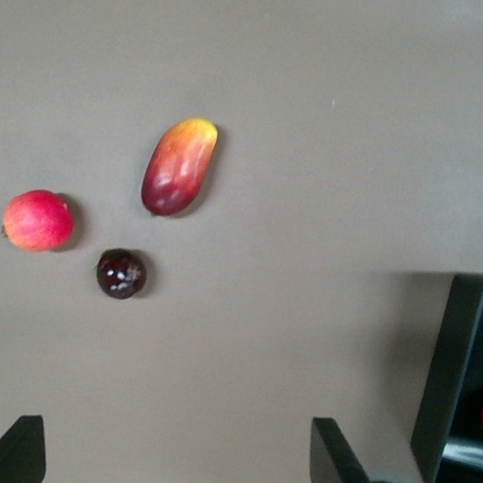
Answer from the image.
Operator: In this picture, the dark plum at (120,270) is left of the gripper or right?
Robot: left
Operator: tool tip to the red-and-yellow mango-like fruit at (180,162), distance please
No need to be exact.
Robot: 38 cm
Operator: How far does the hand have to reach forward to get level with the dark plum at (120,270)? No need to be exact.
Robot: 37 cm
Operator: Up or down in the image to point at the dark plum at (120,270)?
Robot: up
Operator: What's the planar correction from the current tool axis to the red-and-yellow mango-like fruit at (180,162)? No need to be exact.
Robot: left 2 cm; up 15 cm
